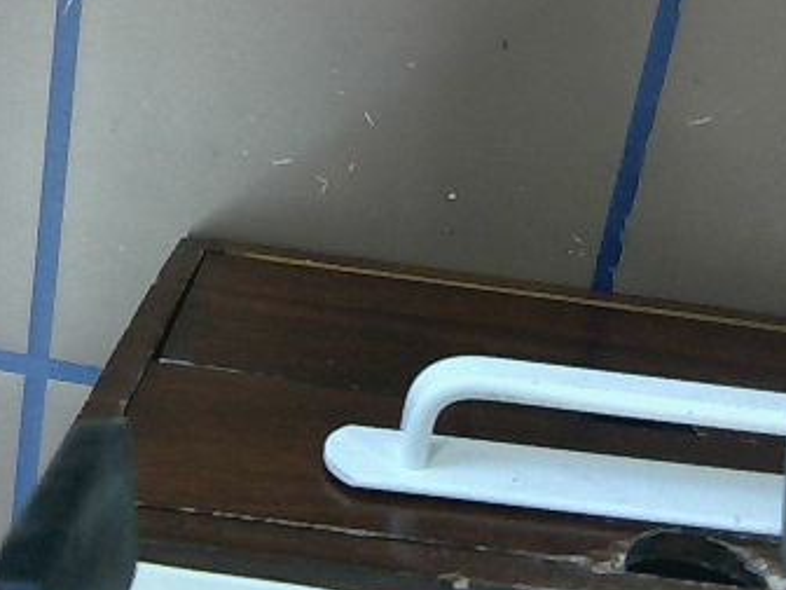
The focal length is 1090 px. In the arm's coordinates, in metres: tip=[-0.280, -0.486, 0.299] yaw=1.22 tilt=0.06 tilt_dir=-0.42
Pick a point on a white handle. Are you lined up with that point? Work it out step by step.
White handle: pixel (412, 460)
Spot straight below the gripper: (428, 66)
Gap right in the image: about -0.007 m
Gap up in the image: about -0.085 m
Image right, in the arm's axes = (cos(yaw), sin(yaw)) = (cos(1.22), sin(1.22)) = (0.344, 0.939)
Image up, in the arm's axes = (-sin(yaw), cos(yaw)) = (-0.939, 0.344)
Move = gap right * image right + gap up * image up = -0.007 * (0.344, 0.939) + (-0.085) * (-0.939, 0.344) = (0.077, -0.036) m
Target = tip + move = (-0.280, -0.486) + (0.077, -0.036) = (-0.203, -0.522) m
Length of the move = sqrt(0.077^2 + (-0.036)^2) = 0.085 m
Lined up (within 0.02 m)? 0.085 >= 0.02, so no
